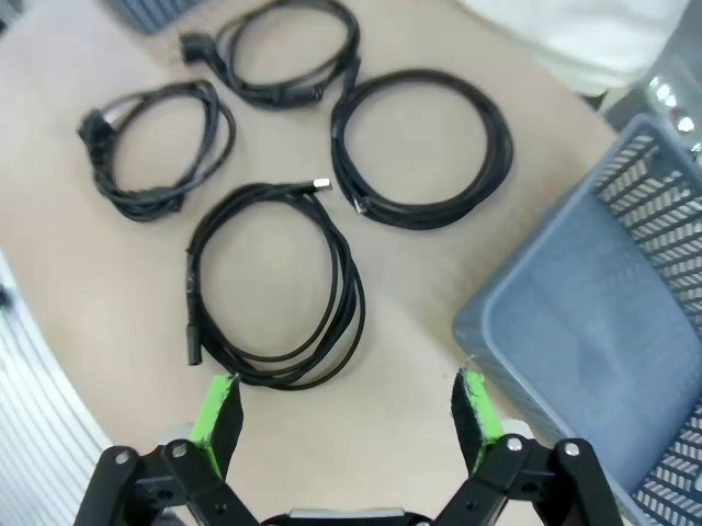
<question>In terms of distance from the camera, by what margin does point (41, 49) exceed point (196, 349)?
A: 46mm
B: 100mm
C: 214mm</question>
<answer>B: 100mm</answer>
<question>Check whether the distance from the camera to point (421, 381) exceeds 600mm.
A: Yes
B: No</question>
<answer>B: No</answer>
<question>Check whether the distance from the camera to point (188, 458) is below 200mm.
A: No
B: Yes</question>
<answer>B: Yes</answer>
<question>whether point (64, 189) is farther from the viewer than point (453, 465)
A: Yes
B: No</question>
<answer>A: Yes</answer>
